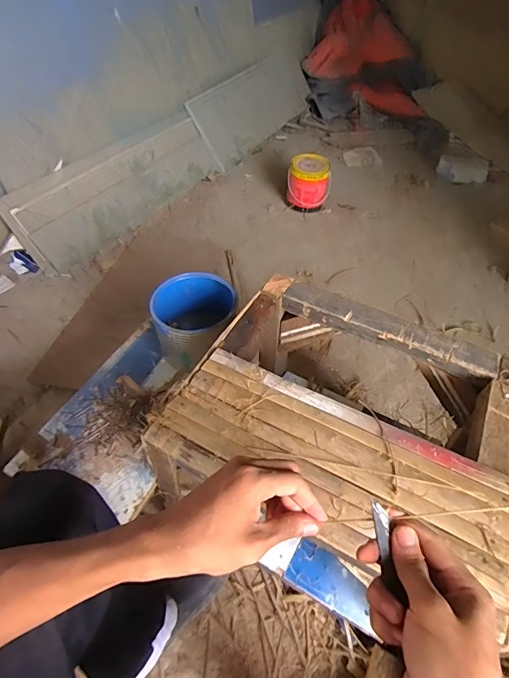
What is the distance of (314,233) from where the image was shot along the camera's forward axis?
1460mm

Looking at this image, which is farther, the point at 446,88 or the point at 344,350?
the point at 446,88

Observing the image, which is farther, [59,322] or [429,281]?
[429,281]

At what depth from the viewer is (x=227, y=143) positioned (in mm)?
1766

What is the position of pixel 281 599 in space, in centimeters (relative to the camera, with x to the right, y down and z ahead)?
(4.7, 46.1, 69.9)

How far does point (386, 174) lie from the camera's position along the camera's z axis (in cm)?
173.6

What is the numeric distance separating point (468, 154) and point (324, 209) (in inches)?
32.64

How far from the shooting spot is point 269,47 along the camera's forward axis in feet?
6.119

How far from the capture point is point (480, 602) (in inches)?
10.06

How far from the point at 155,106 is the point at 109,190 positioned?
0.420 m

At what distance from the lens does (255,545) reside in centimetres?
27.8

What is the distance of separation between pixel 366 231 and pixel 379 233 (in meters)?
0.049

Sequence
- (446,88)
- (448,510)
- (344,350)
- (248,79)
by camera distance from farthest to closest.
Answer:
(446,88), (248,79), (344,350), (448,510)

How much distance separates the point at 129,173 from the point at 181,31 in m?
0.619

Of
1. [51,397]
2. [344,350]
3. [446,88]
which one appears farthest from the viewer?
[446,88]

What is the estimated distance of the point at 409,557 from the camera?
28.1cm

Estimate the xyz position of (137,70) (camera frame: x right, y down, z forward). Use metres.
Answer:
(-0.417, -0.957, 1.437)

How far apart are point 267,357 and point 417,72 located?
2137mm

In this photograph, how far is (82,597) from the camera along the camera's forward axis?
285 mm

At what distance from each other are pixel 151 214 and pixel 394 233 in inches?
35.50

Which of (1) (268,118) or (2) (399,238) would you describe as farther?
(1) (268,118)

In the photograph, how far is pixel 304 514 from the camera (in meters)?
0.309

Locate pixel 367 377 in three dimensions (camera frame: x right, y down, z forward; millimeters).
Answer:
(293, 100, 1030)
